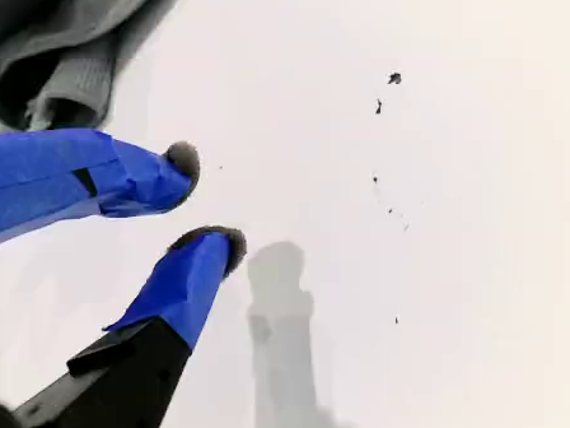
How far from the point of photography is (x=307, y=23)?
0.178 metres

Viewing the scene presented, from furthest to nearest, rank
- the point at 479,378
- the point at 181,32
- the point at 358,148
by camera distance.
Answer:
1. the point at 181,32
2. the point at 358,148
3. the point at 479,378

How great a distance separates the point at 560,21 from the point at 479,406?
8.3 centimetres

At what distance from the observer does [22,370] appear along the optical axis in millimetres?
228

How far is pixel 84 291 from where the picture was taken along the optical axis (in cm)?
21.8

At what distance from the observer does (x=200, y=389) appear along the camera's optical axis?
0.545 feet

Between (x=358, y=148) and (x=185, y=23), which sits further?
(x=185, y=23)

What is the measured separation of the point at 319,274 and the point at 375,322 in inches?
0.81

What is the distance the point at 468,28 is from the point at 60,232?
7.14 inches

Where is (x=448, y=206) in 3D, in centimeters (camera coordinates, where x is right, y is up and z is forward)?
(3.7, 0.2, 13.2)

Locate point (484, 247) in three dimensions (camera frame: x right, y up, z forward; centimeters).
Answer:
(4.2, -0.7, 12.4)

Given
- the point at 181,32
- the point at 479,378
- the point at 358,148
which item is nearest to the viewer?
the point at 479,378

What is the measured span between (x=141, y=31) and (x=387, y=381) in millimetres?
183

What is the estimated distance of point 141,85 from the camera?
23.2cm

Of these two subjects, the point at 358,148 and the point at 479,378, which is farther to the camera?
the point at 358,148

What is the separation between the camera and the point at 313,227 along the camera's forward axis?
0.156 metres

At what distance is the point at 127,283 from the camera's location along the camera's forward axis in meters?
0.202

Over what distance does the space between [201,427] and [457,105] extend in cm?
10.9

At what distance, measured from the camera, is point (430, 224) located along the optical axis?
0.438 ft

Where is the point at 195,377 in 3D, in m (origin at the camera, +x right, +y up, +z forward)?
(-0.026, -0.047, 0.169)

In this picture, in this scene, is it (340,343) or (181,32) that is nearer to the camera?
(340,343)

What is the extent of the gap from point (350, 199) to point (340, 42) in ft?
0.162

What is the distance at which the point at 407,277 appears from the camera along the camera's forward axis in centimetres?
13.4
